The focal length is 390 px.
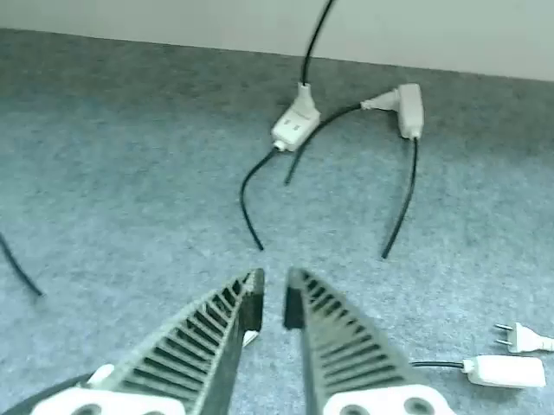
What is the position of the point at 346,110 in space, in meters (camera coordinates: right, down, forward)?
(0.063, -0.104, 0.415)

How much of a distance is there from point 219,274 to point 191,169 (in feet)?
0.379

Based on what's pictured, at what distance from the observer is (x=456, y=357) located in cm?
32.6

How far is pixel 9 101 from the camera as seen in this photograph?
447 millimetres

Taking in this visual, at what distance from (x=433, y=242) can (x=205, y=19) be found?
32.9cm

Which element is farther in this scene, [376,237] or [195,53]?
[195,53]

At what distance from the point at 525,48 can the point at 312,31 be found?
218 mm

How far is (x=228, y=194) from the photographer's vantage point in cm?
39.1

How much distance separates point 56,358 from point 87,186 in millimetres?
165

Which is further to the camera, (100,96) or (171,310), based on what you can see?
(100,96)

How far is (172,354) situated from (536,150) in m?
0.424

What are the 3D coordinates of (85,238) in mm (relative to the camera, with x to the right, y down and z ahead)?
(-196, 29, 380)

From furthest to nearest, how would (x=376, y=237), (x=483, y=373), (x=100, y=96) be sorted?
(x=100, y=96), (x=376, y=237), (x=483, y=373)

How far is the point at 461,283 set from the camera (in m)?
0.348

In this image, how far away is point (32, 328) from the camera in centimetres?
34.9

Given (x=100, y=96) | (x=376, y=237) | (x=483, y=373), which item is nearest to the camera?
(x=483, y=373)

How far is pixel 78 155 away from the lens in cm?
41.6

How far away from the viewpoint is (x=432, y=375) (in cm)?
32.1

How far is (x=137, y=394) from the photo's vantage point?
7.0 cm

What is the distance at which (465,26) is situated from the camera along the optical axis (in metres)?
0.383

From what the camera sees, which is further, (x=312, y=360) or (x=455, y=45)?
(x=455, y=45)

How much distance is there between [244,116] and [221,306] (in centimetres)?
34.6

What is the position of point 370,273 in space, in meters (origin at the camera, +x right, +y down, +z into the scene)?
(0.075, 0.060, 0.354)
